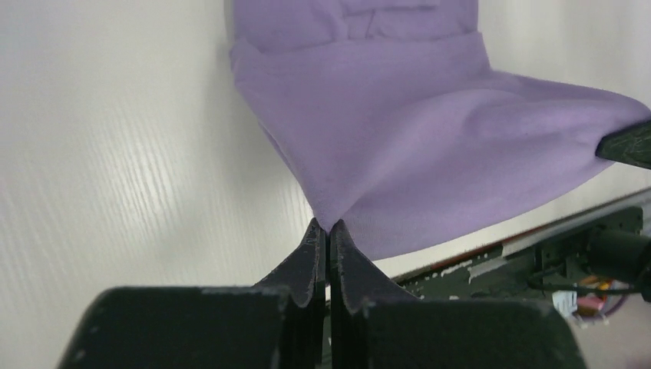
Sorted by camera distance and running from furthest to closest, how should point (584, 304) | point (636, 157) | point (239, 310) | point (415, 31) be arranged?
point (584, 304) > point (415, 31) > point (636, 157) > point (239, 310)

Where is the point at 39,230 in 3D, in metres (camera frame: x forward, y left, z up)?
(0.222, 0.198, -0.029)

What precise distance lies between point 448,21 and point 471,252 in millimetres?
240

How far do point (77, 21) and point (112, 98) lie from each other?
2.00 inches

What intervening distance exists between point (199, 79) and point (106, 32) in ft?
0.208

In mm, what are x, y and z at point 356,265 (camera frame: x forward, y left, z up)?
(92, -7, -22)

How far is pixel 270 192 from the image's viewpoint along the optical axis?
0.276m

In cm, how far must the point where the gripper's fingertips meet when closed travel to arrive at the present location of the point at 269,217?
13.8

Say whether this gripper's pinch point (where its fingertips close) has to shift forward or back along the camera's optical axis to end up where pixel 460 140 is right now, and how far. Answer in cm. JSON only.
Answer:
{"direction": "forward", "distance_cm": 5.4}

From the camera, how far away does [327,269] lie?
0.093 m

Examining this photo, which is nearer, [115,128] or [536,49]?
[115,128]

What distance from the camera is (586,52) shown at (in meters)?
0.389

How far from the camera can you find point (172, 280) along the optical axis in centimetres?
25.6

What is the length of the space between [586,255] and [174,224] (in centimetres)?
48.0

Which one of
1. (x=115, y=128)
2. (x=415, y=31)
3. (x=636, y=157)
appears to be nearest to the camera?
(x=636, y=157)

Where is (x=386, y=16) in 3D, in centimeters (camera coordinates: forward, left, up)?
(28.4, -4.7, 14.7)

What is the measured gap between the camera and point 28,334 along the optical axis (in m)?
0.227

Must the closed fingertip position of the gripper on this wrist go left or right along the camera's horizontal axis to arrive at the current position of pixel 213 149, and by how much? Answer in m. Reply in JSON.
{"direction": "left", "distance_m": 0.089}

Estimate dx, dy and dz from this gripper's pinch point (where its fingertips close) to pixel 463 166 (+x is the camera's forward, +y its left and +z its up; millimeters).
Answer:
(40, -77, 30)

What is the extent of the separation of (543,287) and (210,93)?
17.10 inches

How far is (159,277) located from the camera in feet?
0.828

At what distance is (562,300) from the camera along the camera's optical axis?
0.431 meters

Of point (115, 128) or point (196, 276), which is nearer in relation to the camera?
point (115, 128)

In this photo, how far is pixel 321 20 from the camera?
26.6 cm

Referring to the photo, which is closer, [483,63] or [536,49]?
[483,63]

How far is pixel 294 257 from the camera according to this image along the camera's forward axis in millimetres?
99

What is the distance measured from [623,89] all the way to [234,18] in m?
0.483
